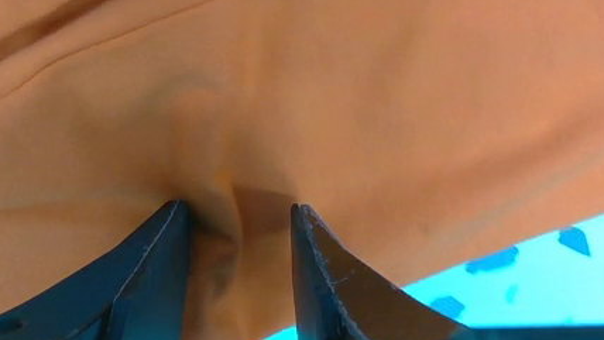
Estimate how far from the lens the orange cloth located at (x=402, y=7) is. [m] Around 0.144 m
How far should you strafe to line up with the orange cloth, in m? 0.043 m right
